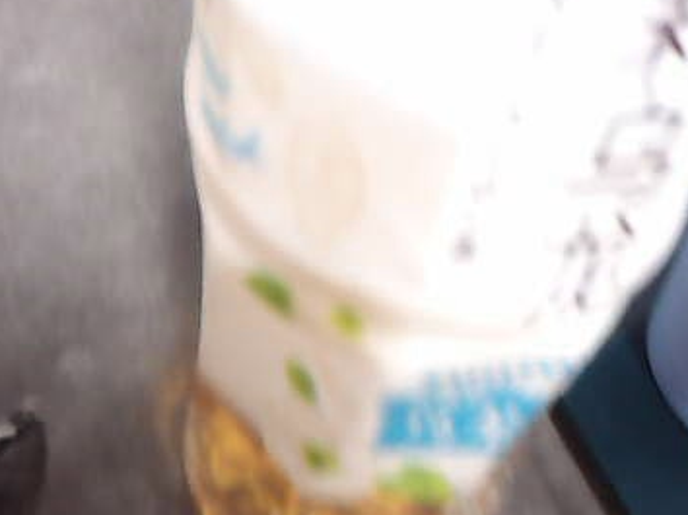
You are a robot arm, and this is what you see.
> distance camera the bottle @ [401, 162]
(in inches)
About 3.1 in.
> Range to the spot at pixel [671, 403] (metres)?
About 0.206 m.
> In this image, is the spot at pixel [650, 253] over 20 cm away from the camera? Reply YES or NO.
NO.
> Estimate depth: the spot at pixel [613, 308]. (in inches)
About 4.0 in.
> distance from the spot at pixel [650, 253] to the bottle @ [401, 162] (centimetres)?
About 3.4 cm.
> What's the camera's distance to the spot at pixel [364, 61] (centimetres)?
About 7.2 cm.
